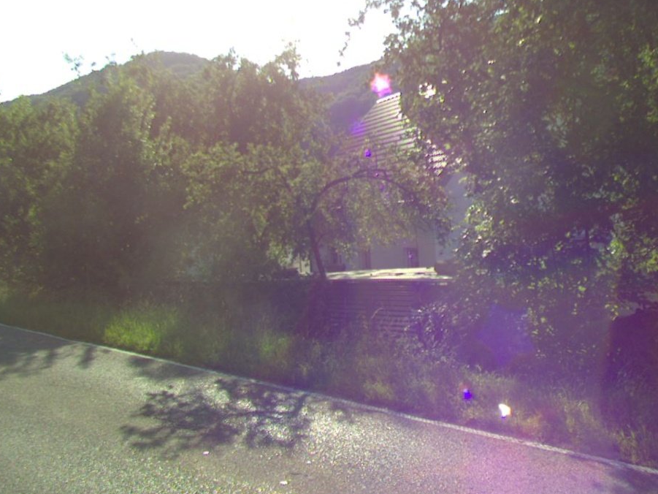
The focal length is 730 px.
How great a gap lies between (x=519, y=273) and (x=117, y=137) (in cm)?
1104

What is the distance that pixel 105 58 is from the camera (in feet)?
78.0

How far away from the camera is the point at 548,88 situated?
6643 millimetres

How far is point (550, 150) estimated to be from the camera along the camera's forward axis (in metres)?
6.71

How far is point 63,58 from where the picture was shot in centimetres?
2201

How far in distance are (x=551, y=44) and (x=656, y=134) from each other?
1.23 meters

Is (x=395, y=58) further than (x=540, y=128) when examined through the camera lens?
Yes

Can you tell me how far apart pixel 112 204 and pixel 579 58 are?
1129 cm

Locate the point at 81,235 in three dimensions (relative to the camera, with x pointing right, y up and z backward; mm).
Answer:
(-5102, 247, -15654)

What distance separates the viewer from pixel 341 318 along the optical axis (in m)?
11.7

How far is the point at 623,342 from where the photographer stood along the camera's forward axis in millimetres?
7779

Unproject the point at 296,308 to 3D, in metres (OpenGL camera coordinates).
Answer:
(-0.49, -0.92, -11.52)

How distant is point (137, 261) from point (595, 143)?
957 centimetres

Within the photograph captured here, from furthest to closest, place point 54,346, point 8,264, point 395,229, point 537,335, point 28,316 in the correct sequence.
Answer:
point 8,264, point 395,229, point 28,316, point 54,346, point 537,335

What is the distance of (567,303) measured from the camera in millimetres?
7764

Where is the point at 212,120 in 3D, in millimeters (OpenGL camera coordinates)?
(-3133, 3358, -20047)

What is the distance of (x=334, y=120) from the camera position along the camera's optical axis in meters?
20.9

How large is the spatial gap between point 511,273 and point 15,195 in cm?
2117

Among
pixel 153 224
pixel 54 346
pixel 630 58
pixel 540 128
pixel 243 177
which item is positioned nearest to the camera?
pixel 630 58

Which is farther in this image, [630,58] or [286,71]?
[286,71]

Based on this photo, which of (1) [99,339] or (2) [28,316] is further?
(2) [28,316]

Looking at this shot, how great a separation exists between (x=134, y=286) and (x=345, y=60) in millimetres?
7108

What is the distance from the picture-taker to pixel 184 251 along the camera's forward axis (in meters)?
14.5
